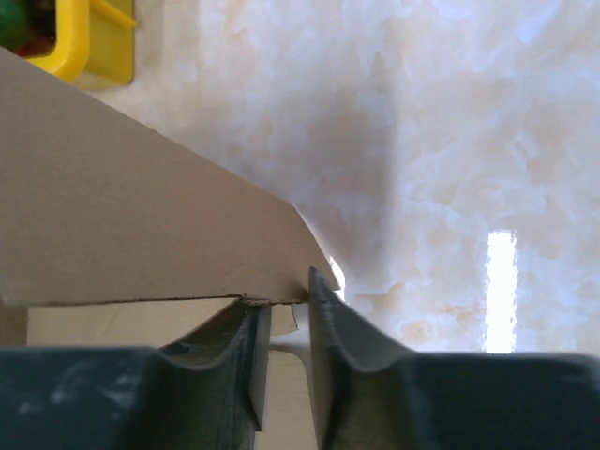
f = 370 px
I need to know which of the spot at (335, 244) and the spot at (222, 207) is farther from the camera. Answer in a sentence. Of the pair the spot at (335, 244) and the spot at (222, 207), the one farther out is the spot at (335, 244).
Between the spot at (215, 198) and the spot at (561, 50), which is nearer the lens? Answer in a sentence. Of the spot at (561, 50) and the spot at (215, 198), the camera is closer to the spot at (215, 198).
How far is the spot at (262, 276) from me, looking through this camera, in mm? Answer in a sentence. Measured from the camera, the spot at (262, 276) is 126 mm away.
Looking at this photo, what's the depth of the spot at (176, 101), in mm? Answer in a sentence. Judging by eye, the spot at (176, 101) is 247 mm from the camera.
